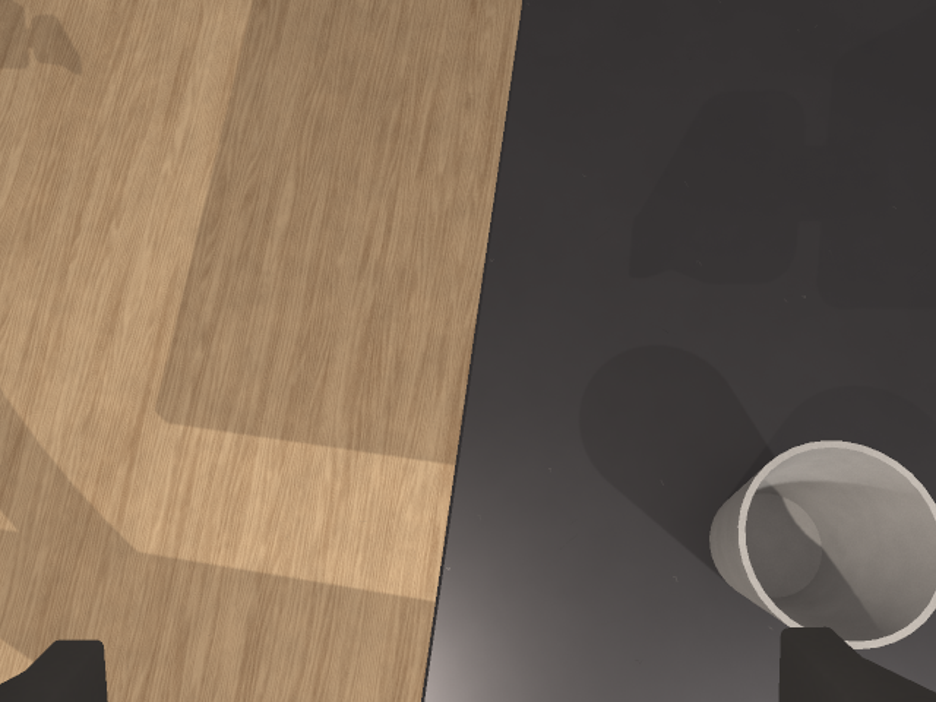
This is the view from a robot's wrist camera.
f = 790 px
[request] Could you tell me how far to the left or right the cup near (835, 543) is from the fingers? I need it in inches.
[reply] Right 8 inches.
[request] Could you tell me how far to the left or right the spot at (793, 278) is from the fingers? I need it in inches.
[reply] Right 8 inches.
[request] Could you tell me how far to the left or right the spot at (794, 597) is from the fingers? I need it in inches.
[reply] Right 7 inches.
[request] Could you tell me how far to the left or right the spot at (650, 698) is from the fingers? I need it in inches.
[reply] Right 4 inches.
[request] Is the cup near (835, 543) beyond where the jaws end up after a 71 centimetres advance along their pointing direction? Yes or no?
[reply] No.
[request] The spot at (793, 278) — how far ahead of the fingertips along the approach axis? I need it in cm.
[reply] 37 centimetres.
